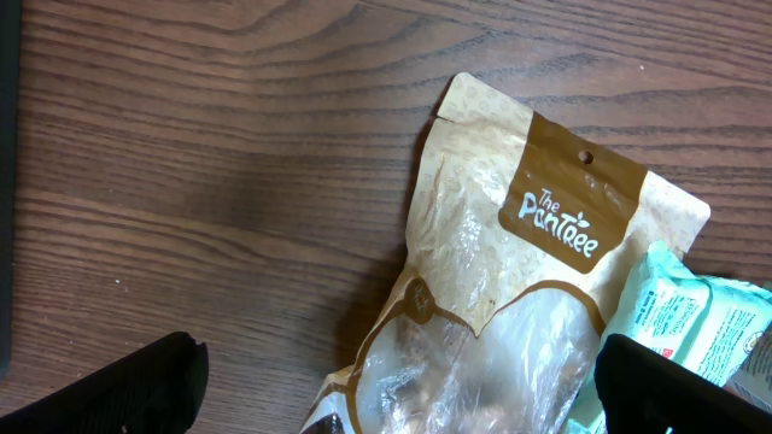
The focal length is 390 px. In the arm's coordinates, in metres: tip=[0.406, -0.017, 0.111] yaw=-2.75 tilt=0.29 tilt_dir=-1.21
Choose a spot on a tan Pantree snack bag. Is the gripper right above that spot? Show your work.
Tan Pantree snack bag: at (539, 212)
Where the gripper would land: (383, 245)
Error right in the picture: about 0.072 m
Error up in the picture: about 0.022 m
Picture right, in the arm's axes = (cos(yaw), sin(yaw)) = (cos(-2.75), sin(-2.75)) = (-0.924, -0.382)
Picture up, in the arm's axes = (-sin(yaw), cos(yaw)) = (0.382, -0.924)
Move = error right * picture right + error up * picture up = 0.072 * (-0.924, -0.382) + 0.022 * (0.382, -0.924) = (-0.058, -0.048) m
Goal = tip + move = (0.406, -0.017) + (-0.058, -0.048) = (0.348, -0.065) m
Distance to move = sqrt((-0.058)^2 + (-0.048)^2) = 0.075 m
Lined up (within 0.02 m)? 0.075 >= 0.02, so no
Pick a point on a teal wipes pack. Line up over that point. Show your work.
Teal wipes pack: at (697, 317)
Where the gripper would land: (383, 245)
Error right in the picture: about 0.148 m
Error up in the picture: about -0.025 m
Picture right, in the arm's axes = (cos(yaw), sin(yaw)) = (cos(-2.75), sin(-2.75)) = (-0.924, -0.382)
Picture up, in the arm's axes = (-sin(yaw), cos(yaw)) = (0.382, -0.924)
Move = error right * picture right + error up * picture up = 0.148 * (-0.924, -0.382) + (-0.025) * (0.382, -0.924) = (-0.146, -0.033) m
Goal = tip + move = (0.406, -0.017) + (-0.146, -0.033) = (0.260, -0.050) m
Distance to move = sqrt((-0.146)^2 + (-0.033)^2) = 0.150 m
Lined up to begin with (within 0.02 m)? 0.150 >= 0.02, so no
